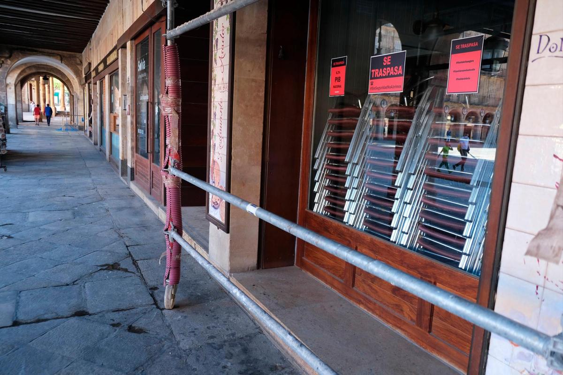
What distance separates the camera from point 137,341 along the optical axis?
100 inches

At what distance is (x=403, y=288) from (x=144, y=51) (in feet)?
21.3

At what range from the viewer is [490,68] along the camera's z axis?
2057mm

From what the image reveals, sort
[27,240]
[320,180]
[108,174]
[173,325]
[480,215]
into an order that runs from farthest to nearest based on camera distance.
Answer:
1. [108,174]
2. [27,240]
3. [320,180]
4. [173,325]
5. [480,215]

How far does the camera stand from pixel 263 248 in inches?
136

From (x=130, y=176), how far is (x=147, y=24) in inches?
114

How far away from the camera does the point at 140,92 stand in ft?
22.5

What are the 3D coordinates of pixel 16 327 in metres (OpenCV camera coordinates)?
(-1.68, 0.89, 2.62)

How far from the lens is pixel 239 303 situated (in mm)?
3066

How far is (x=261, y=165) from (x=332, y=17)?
1275 millimetres

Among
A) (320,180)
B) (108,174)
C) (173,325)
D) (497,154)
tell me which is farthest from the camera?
(108,174)

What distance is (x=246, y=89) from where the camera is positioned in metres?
3.22

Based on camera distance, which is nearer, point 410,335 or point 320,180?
point 410,335

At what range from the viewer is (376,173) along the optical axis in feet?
9.61

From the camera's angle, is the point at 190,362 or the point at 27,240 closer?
the point at 190,362

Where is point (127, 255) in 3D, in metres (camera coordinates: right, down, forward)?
(-1.52, 0.67, 4.08)

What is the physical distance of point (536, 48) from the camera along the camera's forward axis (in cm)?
149

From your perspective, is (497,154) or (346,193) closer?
(497,154)

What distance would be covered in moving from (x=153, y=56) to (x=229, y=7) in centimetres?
429

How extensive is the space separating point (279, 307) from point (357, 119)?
146 cm

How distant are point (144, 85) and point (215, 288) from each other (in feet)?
14.1

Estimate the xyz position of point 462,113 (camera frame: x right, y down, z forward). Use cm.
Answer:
(100, -41, 228)

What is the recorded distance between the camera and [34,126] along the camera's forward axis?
2547 cm
